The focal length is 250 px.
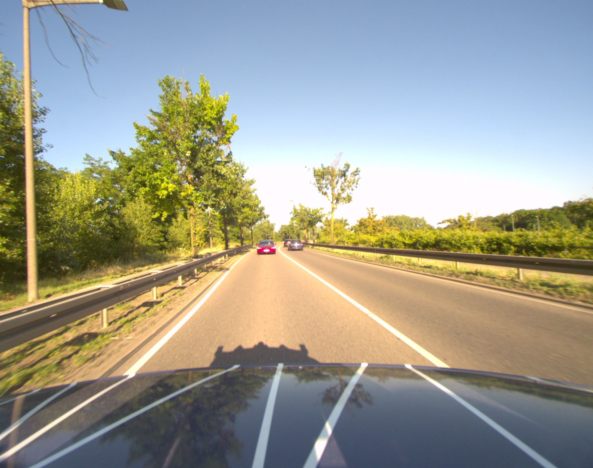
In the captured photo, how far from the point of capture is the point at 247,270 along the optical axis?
13.0m

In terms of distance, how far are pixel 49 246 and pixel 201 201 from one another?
23.4 ft

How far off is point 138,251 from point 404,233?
21.6 metres

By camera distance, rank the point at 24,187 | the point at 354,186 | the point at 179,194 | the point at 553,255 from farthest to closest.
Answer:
the point at 354,186 > the point at 179,194 > the point at 553,255 > the point at 24,187

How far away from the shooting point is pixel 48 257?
10313 millimetres

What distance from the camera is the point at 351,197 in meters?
24.7

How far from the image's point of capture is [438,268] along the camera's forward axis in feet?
33.8

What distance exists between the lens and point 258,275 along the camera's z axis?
36.2 feet

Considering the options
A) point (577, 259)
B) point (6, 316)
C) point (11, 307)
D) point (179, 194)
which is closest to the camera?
point (6, 316)

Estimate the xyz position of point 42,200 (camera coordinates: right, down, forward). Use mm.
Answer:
(-8811, -1162, 8048)

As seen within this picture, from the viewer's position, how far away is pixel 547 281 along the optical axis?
7.06m

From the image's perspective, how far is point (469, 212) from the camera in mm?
21337

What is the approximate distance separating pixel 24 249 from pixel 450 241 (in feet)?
62.4

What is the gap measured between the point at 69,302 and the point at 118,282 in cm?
329

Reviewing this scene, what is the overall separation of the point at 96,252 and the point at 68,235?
412cm

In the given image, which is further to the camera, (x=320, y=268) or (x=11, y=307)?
(x=320, y=268)

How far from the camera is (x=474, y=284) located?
7315 mm

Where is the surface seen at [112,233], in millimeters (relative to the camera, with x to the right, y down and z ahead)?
(-12871, -56, 16443)

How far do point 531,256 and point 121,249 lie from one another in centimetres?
2570

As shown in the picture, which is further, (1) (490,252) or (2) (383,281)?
(1) (490,252)

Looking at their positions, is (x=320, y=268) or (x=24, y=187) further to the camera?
(x=320, y=268)

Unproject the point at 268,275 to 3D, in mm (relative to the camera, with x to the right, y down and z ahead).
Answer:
(-1285, 1854, 10951)

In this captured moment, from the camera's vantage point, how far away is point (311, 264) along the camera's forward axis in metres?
14.9
